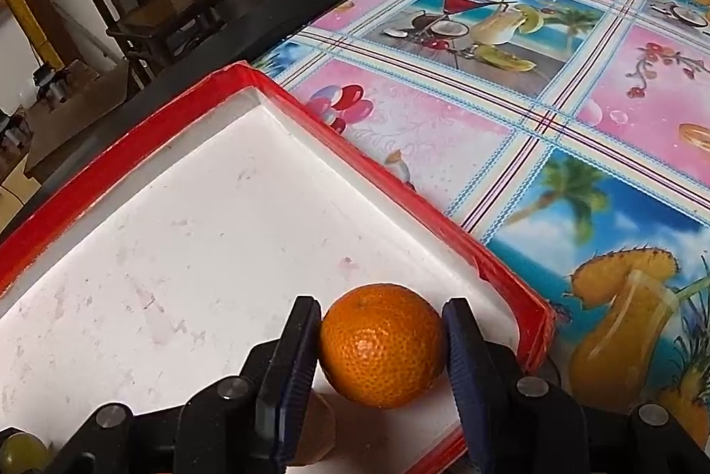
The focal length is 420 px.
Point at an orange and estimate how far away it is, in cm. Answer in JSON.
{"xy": [384, 339], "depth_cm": 10.2}
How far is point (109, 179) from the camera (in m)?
0.20
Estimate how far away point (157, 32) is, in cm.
106.0
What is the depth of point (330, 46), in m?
0.26
